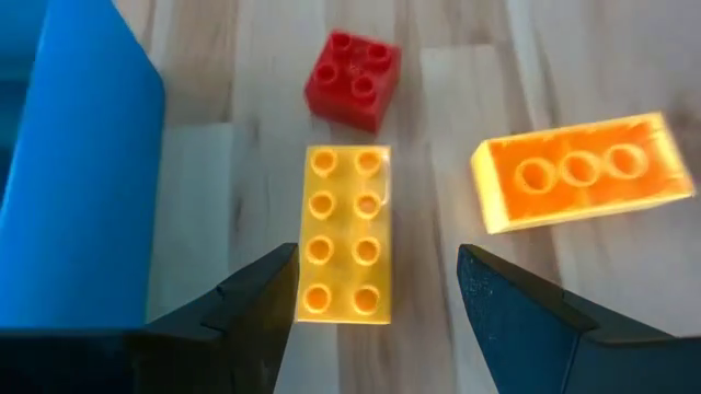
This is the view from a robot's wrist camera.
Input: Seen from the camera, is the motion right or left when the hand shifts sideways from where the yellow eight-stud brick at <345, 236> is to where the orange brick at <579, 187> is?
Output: right
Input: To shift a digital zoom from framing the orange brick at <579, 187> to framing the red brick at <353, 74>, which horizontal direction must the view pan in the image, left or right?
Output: left
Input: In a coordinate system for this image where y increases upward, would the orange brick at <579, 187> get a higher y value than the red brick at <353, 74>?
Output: no
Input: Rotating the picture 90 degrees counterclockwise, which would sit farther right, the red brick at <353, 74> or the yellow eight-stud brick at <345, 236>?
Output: the yellow eight-stud brick
